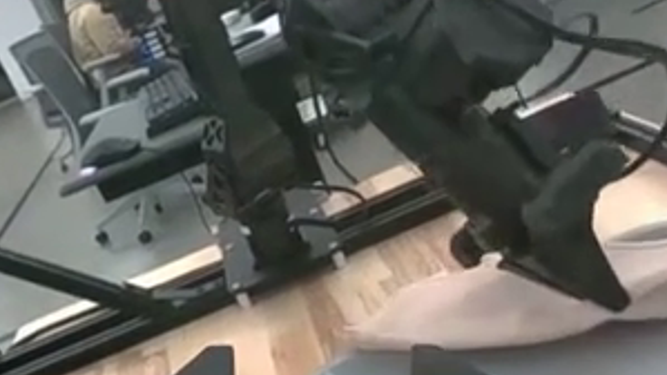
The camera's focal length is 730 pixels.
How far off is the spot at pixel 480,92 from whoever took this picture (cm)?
Somewhere near 43.5 cm.

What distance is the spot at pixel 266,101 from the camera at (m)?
Around 0.691 m.

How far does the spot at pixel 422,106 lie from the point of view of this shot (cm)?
Close to 45.0 cm.

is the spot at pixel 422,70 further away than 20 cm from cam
yes

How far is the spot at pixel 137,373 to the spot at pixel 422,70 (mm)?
About 431 mm, straight-line.

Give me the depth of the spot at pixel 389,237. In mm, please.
768 mm or so.

